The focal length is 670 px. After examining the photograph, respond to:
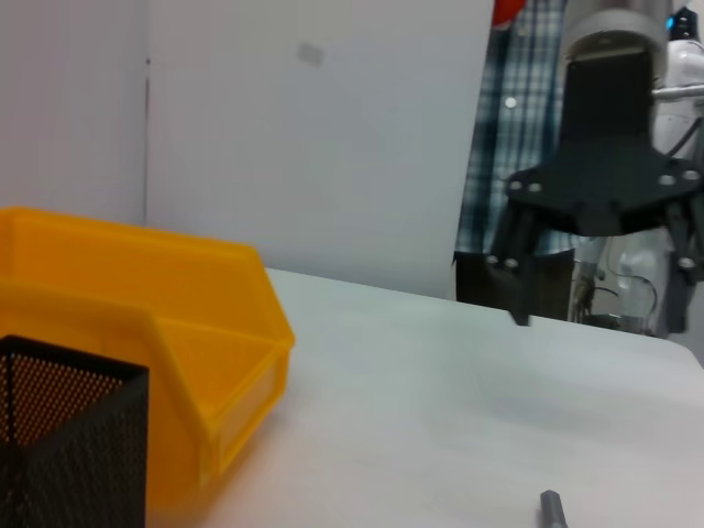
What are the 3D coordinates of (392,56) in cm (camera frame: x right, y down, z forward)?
(5.4, -23.9, 76.5)

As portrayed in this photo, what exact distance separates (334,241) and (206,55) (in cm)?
26.5

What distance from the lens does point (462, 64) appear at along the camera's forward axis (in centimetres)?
76.3

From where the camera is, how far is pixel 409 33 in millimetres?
757

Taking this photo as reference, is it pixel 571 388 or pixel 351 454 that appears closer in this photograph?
pixel 351 454

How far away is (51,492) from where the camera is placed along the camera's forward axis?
226 millimetres

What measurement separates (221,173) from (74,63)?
0.234 meters

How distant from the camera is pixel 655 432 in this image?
51.5 centimetres

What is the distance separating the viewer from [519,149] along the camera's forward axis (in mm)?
1041

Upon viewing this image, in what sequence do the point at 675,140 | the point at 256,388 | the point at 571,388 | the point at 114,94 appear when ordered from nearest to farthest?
the point at 256,388
the point at 571,388
the point at 114,94
the point at 675,140

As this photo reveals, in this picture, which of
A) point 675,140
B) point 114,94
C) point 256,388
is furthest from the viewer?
point 675,140

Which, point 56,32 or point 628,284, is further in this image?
point 628,284

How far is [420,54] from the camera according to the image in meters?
0.763

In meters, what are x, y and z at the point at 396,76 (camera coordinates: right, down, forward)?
(0.060, -0.218, 0.771)

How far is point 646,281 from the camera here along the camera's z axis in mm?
1996

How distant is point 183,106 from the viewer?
80.4 centimetres

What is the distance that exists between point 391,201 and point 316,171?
0.098 meters

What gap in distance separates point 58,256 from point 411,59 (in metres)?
0.470

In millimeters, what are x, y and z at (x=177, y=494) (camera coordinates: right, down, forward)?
(-84, 114, 339)

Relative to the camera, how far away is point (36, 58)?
1.854 ft

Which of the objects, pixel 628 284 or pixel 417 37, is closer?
pixel 417 37

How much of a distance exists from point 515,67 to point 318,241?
429 millimetres

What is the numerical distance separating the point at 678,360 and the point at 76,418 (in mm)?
616
